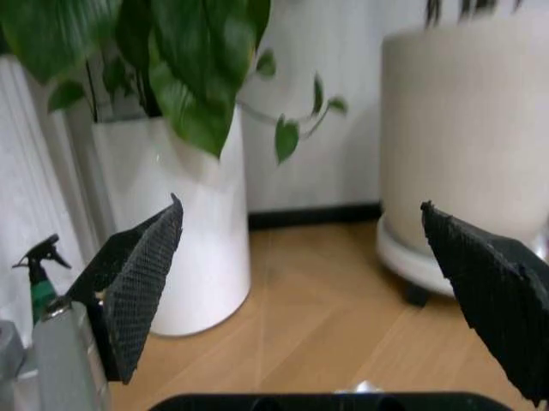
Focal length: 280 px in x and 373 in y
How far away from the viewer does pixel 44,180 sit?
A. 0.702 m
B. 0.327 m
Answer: A. 0.702 m
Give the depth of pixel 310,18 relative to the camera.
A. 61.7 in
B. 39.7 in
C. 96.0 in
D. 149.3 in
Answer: B. 39.7 in
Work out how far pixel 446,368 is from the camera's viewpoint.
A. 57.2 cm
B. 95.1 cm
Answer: A. 57.2 cm
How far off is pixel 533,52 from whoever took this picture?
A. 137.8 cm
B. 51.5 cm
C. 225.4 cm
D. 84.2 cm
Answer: B. 51.5 cm
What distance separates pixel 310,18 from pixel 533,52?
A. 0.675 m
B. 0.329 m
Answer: A. 0.675 m
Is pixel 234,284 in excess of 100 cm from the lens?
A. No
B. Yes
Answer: A. No
